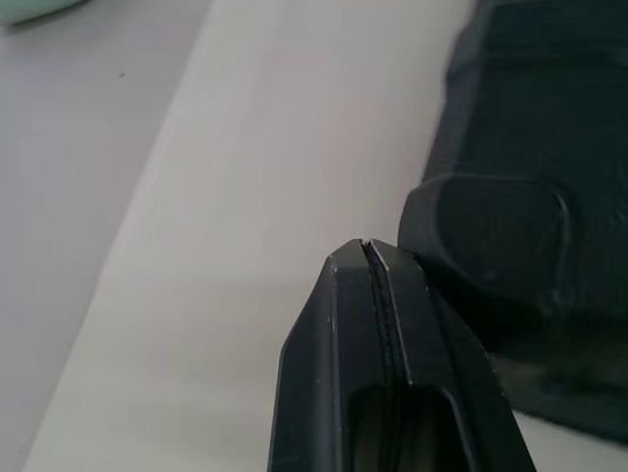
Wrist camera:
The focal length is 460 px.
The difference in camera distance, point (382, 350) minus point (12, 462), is -11.0 cm.
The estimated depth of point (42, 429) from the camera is 17.3 cm.
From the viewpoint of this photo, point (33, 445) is 17.1 cm away.
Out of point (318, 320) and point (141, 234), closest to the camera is point (318, 320).
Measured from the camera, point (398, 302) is 6.7 cm away.
